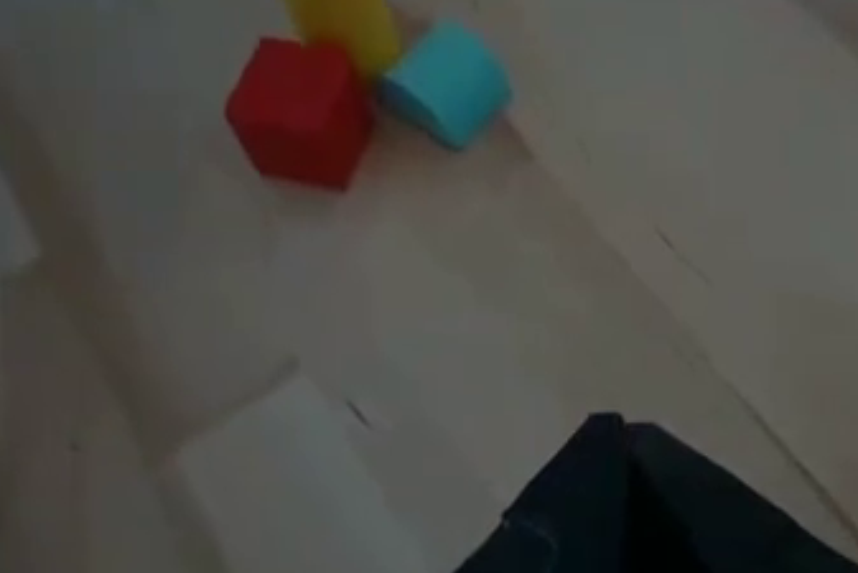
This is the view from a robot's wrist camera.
Prompt: Tell me how wide the blue rounded block at (x=446, y=87) is. Round it.
Response: Approx. 0.03m

